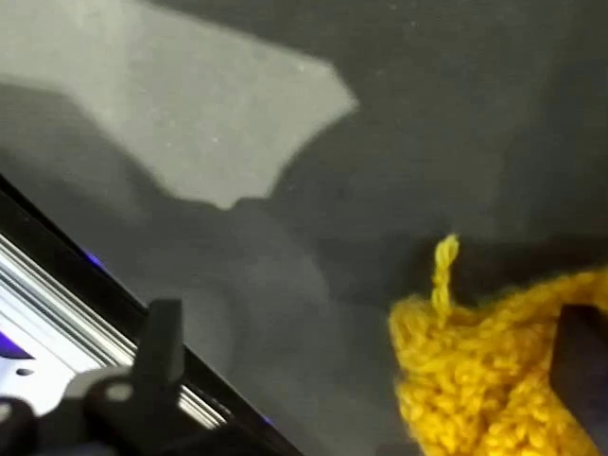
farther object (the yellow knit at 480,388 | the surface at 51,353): surface at 51,353
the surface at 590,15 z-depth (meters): 0.15
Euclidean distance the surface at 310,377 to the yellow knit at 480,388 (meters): 0.07
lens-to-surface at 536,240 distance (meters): 0.19
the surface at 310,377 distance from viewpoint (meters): 0.23
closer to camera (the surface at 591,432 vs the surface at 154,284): surface at 591,432
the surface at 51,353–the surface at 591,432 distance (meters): 0.25
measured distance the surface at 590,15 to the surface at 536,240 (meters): 0.06
